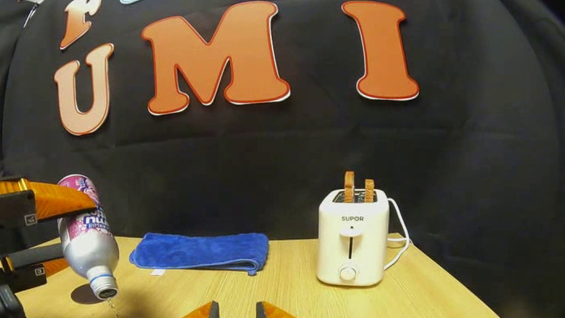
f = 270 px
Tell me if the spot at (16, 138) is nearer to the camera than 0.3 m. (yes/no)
No
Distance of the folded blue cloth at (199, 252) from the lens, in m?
0.548 m
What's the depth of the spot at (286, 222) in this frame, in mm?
634 mm
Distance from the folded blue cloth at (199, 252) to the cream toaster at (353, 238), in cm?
36.7 cm
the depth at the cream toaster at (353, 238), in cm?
38.4 cm
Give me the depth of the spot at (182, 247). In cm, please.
56.2 cm
